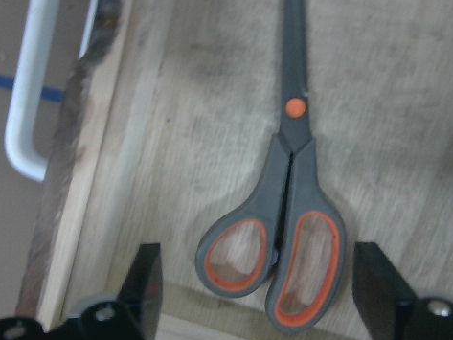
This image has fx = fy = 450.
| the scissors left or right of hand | right |
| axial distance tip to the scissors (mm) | 72 |
